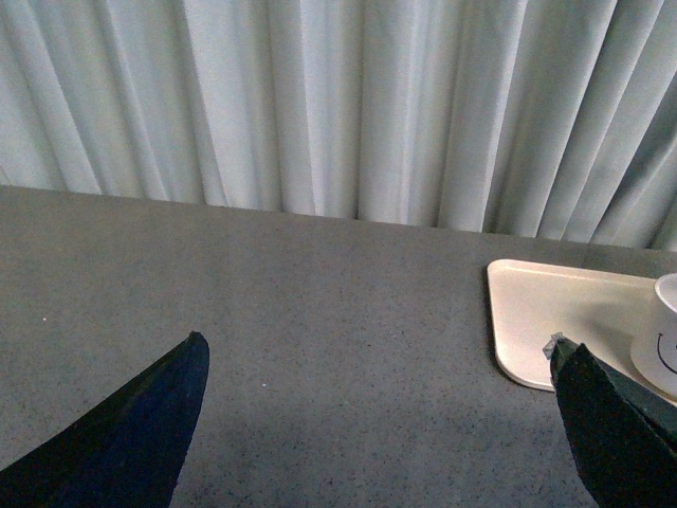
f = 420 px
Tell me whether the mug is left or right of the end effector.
Right.
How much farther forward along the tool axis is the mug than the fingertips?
Approx. 21.4 centimetres.
